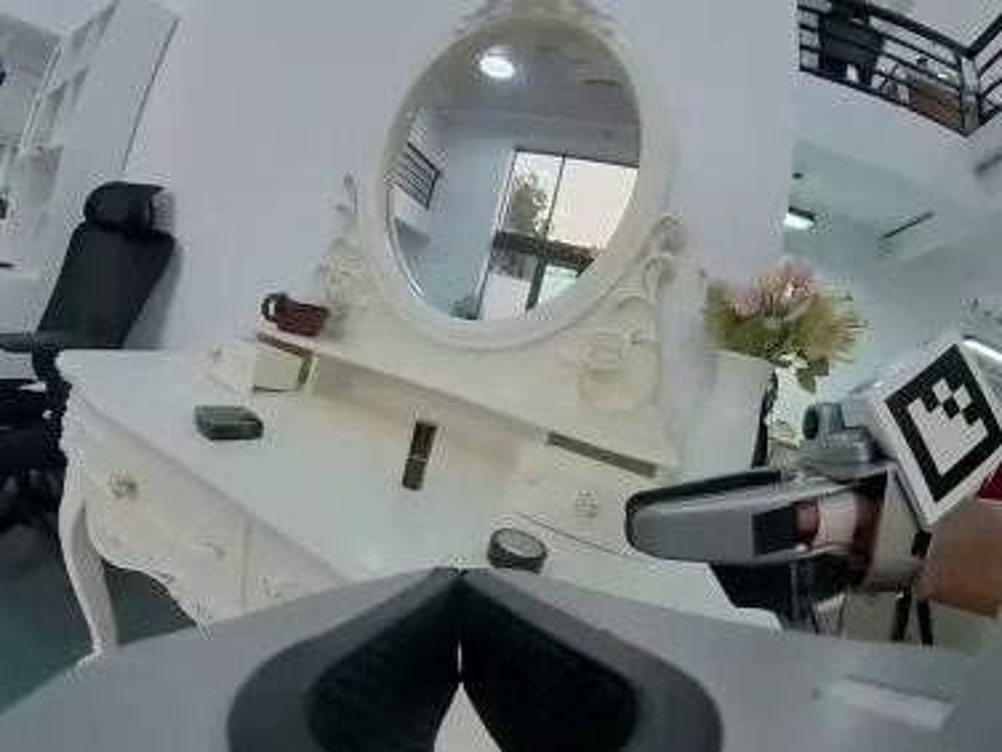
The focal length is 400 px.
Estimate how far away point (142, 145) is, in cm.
116.5
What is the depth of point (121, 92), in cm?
107.6
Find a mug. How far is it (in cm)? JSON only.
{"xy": [297, 313], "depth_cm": 66.8}
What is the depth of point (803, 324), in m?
0.376
